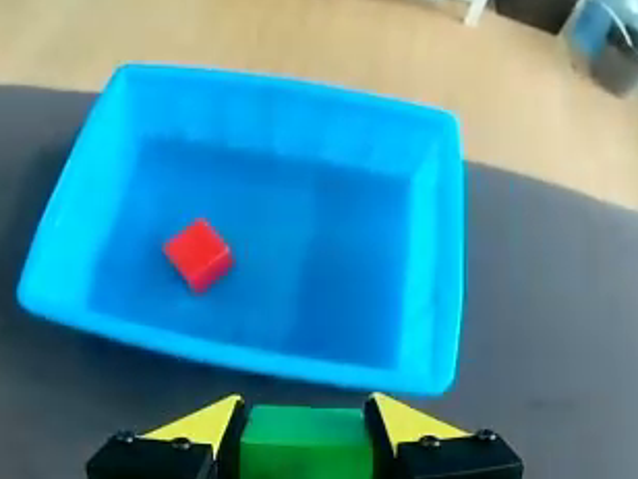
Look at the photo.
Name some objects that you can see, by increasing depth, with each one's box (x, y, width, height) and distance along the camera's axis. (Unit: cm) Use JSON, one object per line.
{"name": "red cube", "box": [164, 220, 68, 72], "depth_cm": 25.0}
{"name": "blue plastic bin", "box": [19, 66, 445, 330], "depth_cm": 30.3}

